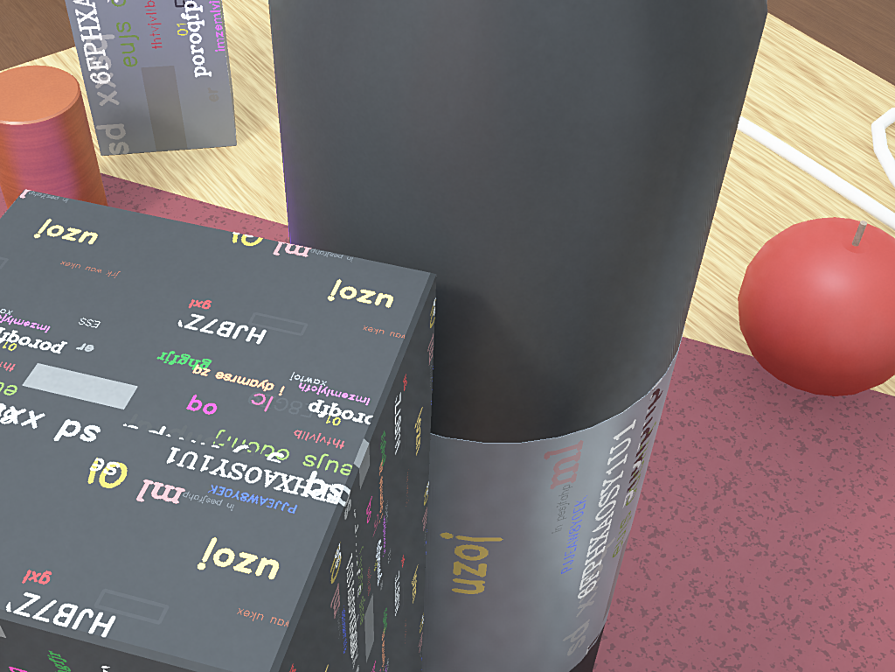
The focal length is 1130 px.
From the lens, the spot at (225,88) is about 522 millimeters away.
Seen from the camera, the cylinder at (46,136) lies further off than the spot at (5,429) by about 286 millimeters.
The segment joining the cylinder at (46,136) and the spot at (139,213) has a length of 281 millimeters.
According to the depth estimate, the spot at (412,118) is 174 millimeters from the camera.
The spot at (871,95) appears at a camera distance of 596 millimeters.
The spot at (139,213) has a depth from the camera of 190 millimeters.
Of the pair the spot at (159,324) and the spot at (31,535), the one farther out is the spot at (159,324).
